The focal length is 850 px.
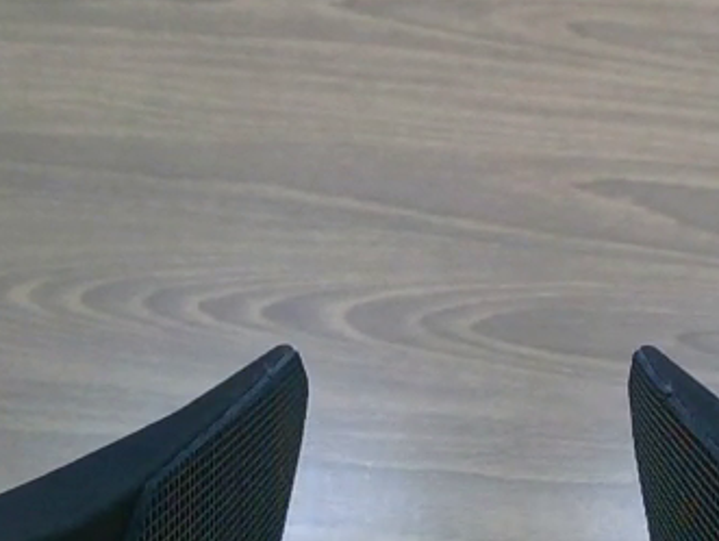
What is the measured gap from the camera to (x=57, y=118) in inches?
16.59

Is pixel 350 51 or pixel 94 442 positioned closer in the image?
pixel 94 442

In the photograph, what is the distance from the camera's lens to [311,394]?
1.221ft

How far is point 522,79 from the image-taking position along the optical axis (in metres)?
0.426

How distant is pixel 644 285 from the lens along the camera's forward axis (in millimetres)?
385

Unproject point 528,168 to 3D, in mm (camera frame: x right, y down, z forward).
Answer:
(83, -50, 408)

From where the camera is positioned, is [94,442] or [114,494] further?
[94,442]

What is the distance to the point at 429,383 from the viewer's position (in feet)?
1.221

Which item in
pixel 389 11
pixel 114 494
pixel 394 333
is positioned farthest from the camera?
pixel 389 11

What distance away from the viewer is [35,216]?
1.326ft

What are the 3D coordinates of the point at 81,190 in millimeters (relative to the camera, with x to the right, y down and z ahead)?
(-124, -37, 408)

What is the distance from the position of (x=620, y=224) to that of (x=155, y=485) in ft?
1.116

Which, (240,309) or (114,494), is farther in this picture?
(240,309)

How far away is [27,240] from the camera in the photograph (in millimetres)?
400

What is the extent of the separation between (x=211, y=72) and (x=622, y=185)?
20.8 centimetres

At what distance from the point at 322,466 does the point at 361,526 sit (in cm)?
3.0

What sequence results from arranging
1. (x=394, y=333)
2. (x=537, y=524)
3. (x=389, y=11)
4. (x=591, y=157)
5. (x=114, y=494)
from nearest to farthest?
(x=114, y=494) < (x=537, y=524) < (x=394, y=333) < (x=591, y=157) < (x=389, y=11)

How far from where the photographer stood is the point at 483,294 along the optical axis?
386 millimetres

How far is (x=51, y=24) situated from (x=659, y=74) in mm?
305

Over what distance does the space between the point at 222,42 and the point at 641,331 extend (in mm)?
248

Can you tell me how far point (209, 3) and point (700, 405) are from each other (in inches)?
15.27

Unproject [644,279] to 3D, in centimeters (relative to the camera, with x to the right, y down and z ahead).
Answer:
(13.4, 0.4, 38.6)

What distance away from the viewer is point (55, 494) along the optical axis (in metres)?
0.090
